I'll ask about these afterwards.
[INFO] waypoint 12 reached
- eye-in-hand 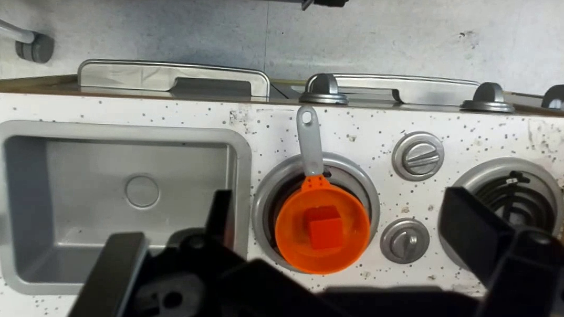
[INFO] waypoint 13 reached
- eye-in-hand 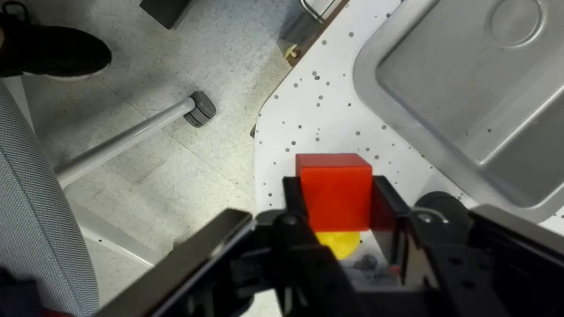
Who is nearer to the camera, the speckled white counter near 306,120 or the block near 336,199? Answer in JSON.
{"value": "block"}
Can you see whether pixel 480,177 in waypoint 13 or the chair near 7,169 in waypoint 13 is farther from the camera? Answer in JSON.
{"value": "chair near 7,169 in waypoint 13"}
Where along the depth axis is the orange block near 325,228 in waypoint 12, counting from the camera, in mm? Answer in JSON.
{"value_mm": 362}
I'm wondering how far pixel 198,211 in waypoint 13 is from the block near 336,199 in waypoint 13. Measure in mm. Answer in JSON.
{"value_mm": 797}
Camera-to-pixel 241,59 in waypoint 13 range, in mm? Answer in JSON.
{"value_mm": 793}
